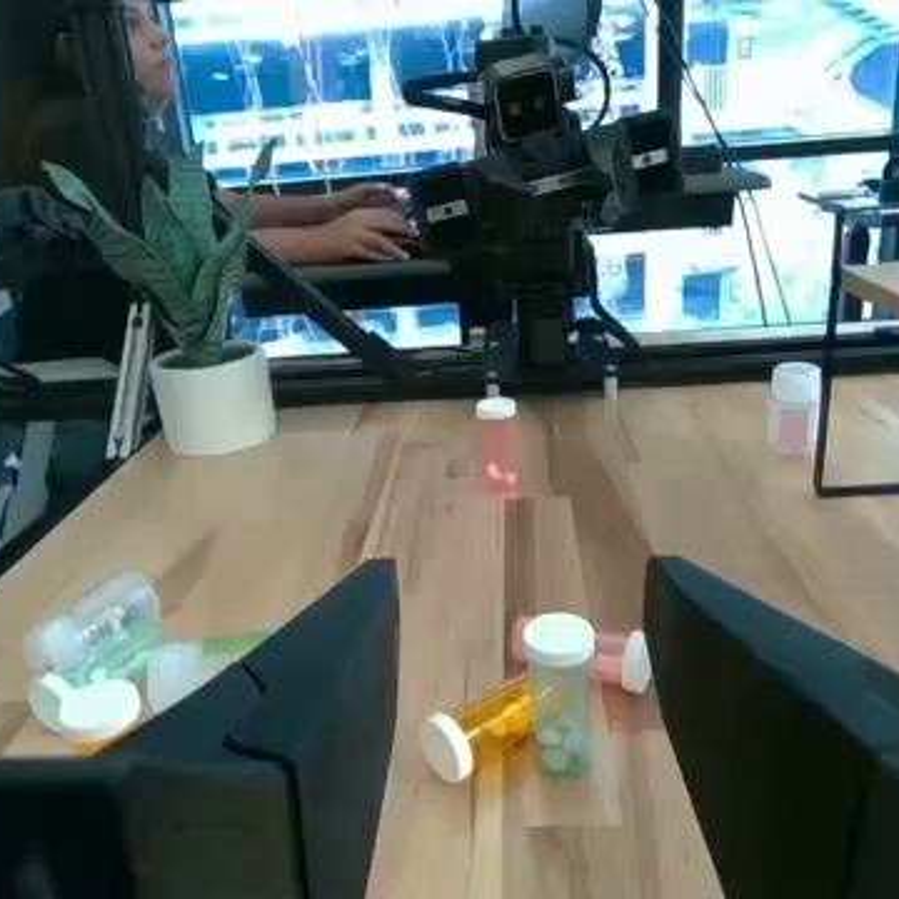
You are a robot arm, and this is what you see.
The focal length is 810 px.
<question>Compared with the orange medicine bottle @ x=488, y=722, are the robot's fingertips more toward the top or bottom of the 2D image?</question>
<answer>top</answer>
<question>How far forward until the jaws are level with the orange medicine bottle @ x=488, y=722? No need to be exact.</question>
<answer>about 17 cm</answer>
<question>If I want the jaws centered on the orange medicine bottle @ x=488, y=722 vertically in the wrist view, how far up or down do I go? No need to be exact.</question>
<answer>down by 16 cm</answer>
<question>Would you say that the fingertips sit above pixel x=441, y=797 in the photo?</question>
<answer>yes</answer>
